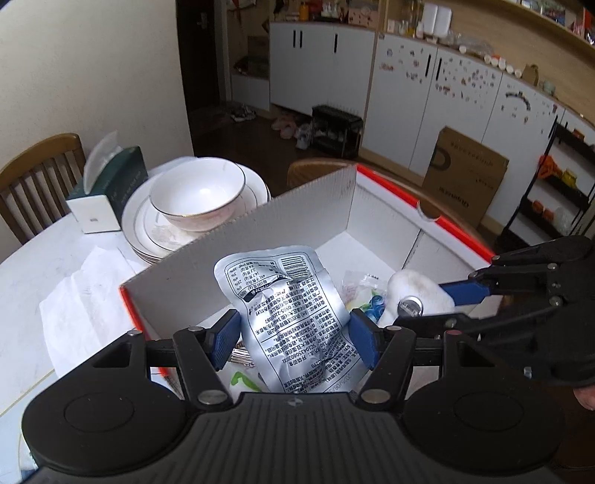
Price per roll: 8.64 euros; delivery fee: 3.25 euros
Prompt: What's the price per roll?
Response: The price per roll is 8.64 euros.

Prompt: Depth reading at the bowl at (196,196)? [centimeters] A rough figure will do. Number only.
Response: 34

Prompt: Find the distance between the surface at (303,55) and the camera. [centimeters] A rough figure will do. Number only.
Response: 180

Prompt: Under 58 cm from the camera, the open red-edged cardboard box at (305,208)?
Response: yes

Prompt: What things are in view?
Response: Silver packet, box, bowl, plates, tissues, table, chairs, cabinets, gripper

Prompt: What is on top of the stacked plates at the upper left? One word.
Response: Bowl

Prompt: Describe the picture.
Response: A black gripper with blue fingertips holds a silver printed packet over an open white box with red edges, beside a table with dishes in a home.

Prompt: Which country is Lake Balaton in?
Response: Hungary

